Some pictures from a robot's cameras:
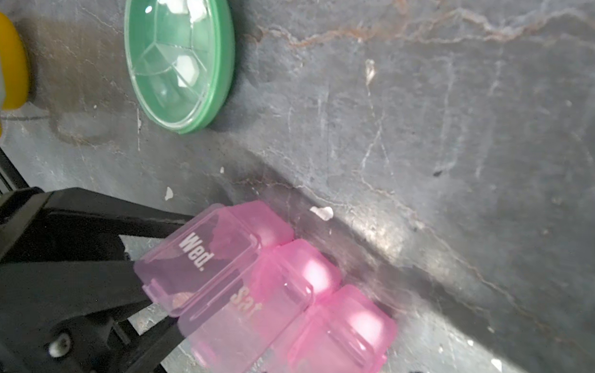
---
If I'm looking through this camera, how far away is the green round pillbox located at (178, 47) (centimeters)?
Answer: ~16.5cm
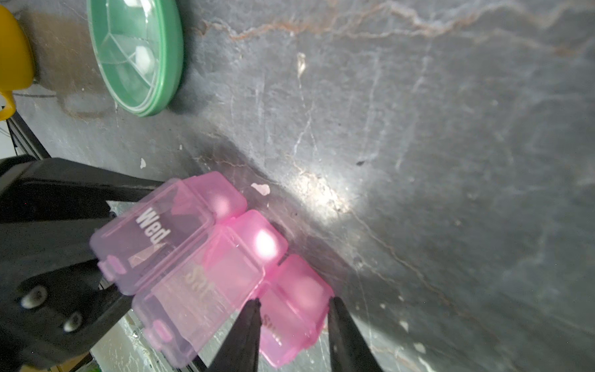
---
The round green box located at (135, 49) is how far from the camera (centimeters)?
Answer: ~11.7cm
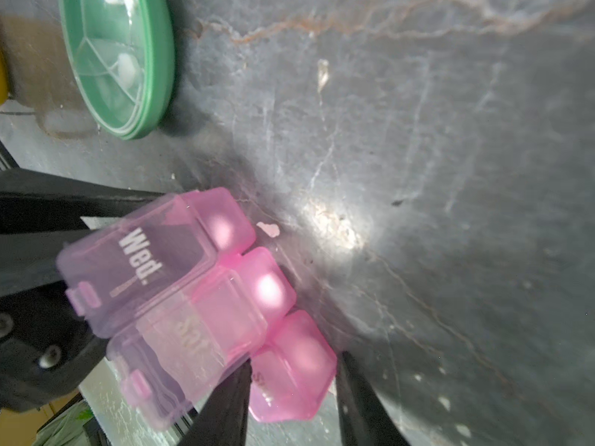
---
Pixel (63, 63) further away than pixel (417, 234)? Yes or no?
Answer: Yes
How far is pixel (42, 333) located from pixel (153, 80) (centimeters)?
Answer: ~9.3cm
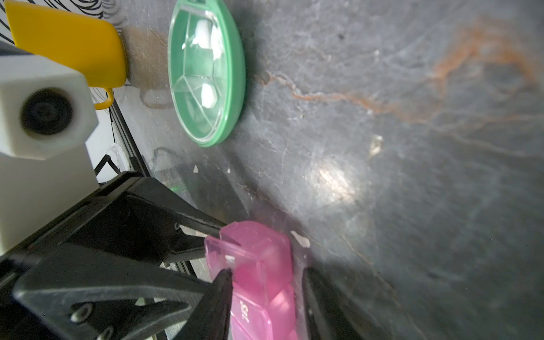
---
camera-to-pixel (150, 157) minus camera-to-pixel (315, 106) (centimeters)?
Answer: ~21.4cm
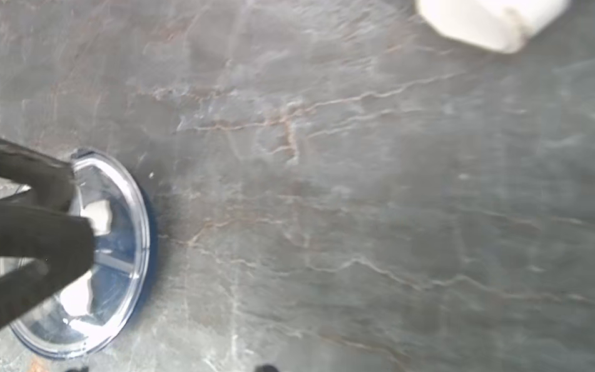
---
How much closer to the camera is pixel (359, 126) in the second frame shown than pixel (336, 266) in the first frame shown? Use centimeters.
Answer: 5.6cm
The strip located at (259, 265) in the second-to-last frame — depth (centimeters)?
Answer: ~8.5cm
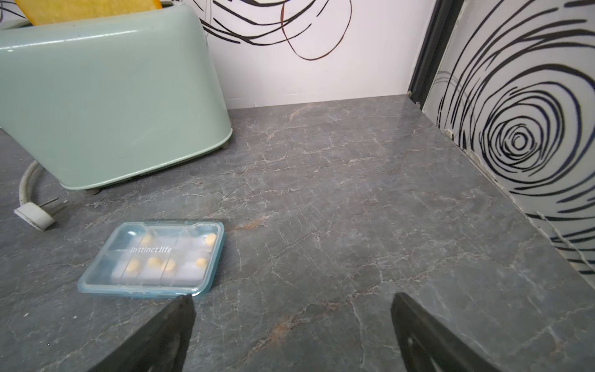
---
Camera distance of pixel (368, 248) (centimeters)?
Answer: ~20.4cm
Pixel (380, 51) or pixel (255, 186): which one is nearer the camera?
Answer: Pixel (255, 186)
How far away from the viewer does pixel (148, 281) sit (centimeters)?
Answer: ~18.4cm
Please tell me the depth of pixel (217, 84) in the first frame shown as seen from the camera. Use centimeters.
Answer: ~14.0cm
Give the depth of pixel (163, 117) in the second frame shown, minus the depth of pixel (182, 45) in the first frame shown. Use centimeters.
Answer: -2.7cm
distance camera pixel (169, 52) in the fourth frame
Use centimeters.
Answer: ~12.2cm
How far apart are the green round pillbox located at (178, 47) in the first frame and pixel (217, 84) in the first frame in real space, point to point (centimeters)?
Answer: ~4.0cm
